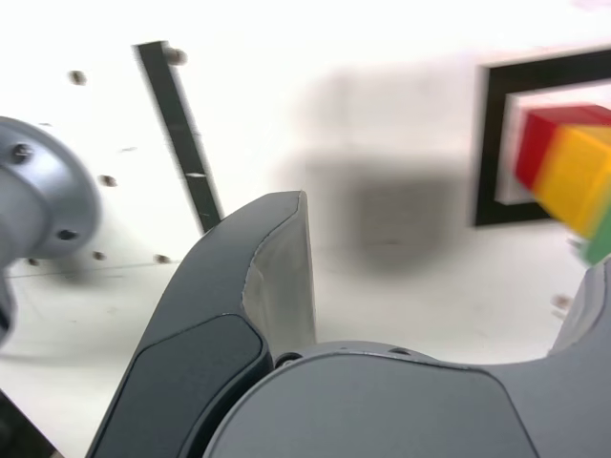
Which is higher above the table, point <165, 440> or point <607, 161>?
point <165, 440>
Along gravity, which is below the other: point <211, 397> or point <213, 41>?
point <213, 41>
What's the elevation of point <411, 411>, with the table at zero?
approximately 0.193 m
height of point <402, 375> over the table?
approximately 0.188 m
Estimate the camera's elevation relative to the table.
approximately 0.224 m
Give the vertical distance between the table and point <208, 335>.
approximately 0.176 m
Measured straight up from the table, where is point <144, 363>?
approximately 0.182 m
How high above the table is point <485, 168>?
approximately 0.000 m
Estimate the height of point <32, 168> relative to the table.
approximately 0.016 m
